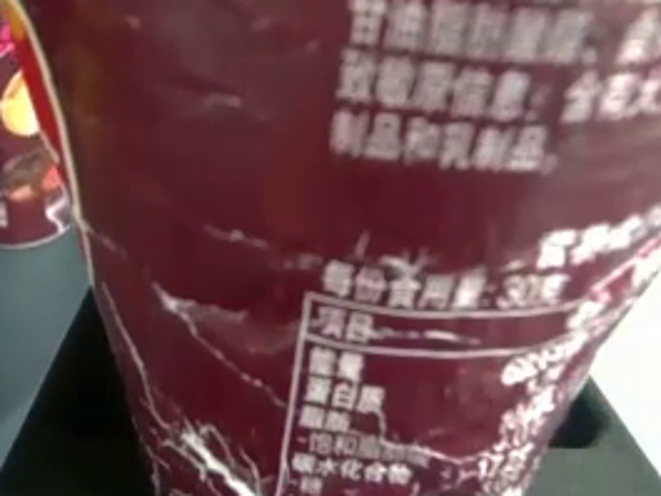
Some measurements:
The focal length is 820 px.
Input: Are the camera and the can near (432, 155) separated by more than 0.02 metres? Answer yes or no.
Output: yes
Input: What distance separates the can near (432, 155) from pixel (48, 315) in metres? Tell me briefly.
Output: The can near (432, 155) and pixel (48, 315) are 0.33 metres apart.
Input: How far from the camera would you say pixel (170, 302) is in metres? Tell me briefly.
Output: From where the picture was taken, pixel (170, 302) is about 0.05 metres away.
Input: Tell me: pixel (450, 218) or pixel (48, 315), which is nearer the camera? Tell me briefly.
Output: Of pixel (450, 218) and pixel (48, 315), the lower depth value goes to pixel (450, 218).
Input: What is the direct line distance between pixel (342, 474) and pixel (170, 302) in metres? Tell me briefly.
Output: Taking depth into account, pixel (342, 474) and pixel (170, 302) are 0.02 metres apart.
